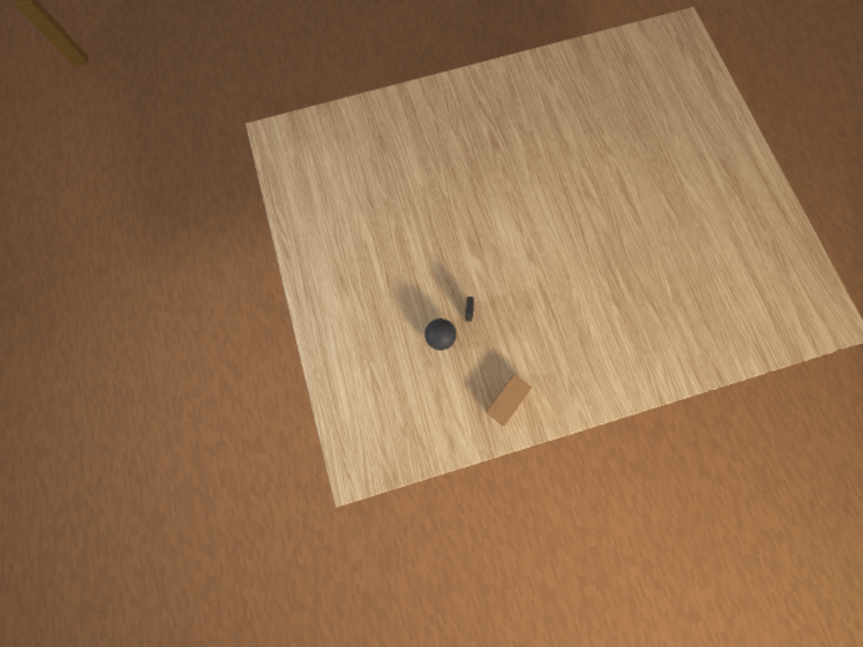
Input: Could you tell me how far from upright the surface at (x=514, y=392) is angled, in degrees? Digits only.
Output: 90
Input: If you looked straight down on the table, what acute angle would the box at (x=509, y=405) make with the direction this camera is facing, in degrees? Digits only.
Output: 40
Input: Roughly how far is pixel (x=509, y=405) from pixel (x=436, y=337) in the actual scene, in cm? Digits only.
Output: 20
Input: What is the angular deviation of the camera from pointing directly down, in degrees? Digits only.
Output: 14
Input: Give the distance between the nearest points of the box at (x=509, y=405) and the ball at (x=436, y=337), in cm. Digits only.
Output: 14
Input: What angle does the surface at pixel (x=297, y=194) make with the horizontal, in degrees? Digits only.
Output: 0
